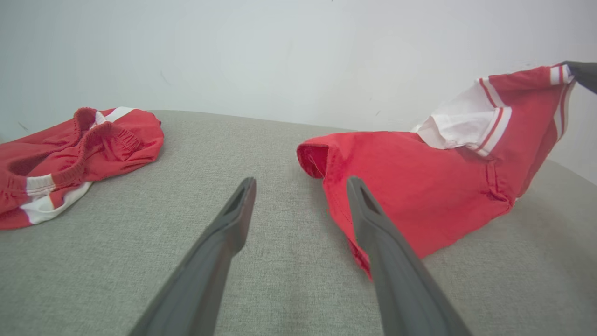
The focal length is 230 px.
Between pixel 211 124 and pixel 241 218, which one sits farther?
pixel 211 124

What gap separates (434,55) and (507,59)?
209 millimetres

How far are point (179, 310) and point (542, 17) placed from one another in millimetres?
913

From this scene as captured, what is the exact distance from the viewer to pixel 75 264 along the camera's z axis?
0.175m

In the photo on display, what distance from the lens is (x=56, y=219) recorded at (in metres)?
0.203

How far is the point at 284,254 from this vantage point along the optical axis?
0.204 m

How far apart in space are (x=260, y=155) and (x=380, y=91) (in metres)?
0.452

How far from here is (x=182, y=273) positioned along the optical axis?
0.062 metres

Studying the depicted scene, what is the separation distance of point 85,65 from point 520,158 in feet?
2.982

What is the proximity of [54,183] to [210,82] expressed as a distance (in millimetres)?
462

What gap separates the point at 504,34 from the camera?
21.67 inches

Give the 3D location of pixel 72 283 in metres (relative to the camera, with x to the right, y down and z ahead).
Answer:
(-0.178, 0.082, 0.164)

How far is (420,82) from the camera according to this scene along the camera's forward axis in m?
0.609

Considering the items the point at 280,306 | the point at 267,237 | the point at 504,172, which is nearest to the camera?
the point at 280,306

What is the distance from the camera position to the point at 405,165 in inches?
9.46

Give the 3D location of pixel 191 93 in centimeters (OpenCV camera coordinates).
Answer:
(-29.7, -22.8, 60.2)

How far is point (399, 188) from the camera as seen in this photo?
227mm

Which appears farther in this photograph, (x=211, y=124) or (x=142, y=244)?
(x=211, y=124)

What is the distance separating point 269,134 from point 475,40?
23.38 inches

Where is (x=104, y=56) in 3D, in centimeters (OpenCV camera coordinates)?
(-50.3, -30.9, 54.6)

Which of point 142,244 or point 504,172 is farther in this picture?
point 504,172

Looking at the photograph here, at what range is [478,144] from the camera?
0.859 feet

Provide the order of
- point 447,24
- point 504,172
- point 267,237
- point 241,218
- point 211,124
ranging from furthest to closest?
point 447,24 → point 211,124 → point 504,172 → point 267,237 → point 241,218
